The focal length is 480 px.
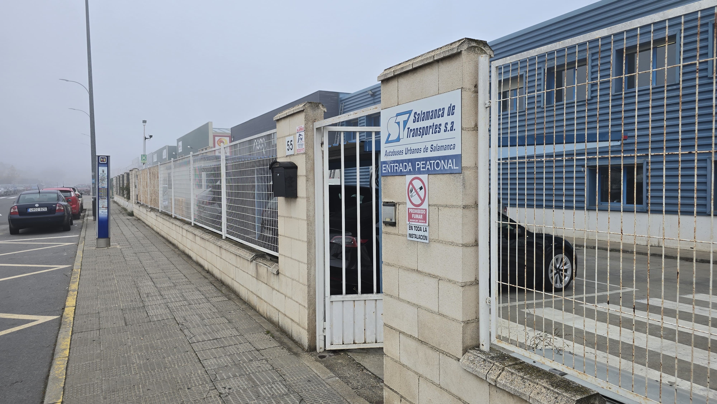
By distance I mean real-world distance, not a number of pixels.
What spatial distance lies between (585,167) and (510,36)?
1443 centimetres

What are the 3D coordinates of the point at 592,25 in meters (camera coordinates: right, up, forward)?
(6.48, 4.88, 13.19)

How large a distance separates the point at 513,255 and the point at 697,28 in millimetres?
1482

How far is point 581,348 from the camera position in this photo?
443cm

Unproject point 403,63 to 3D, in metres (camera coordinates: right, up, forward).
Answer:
(0.32, 0.98, 3.38)

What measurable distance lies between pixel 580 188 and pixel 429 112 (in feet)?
3.93

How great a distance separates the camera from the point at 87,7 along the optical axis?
22359 mm

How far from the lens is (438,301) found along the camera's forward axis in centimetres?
307

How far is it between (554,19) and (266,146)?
11.3 metres

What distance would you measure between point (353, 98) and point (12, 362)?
22023 mm

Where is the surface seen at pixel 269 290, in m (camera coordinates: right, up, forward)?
(-1.15, -1.14, 6.12)

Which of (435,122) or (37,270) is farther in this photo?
(37,270)

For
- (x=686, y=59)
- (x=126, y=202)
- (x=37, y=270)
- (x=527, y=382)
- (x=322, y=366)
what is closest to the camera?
(x=527, y=382)

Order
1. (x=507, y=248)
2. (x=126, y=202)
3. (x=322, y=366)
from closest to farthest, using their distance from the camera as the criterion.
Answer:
(x=507, y=248) < (x=322, y=366) < (x=126, y=202)

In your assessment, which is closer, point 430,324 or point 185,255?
point 430,324

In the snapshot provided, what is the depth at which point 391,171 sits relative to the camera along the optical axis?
3531mm

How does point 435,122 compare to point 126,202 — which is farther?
point 126,202

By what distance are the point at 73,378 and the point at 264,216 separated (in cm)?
291

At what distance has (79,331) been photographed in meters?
5.83

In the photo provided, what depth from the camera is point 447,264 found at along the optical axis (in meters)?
2.97

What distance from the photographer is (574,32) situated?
44.6 ft

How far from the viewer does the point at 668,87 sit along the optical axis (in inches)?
87.9

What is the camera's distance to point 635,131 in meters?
1.94
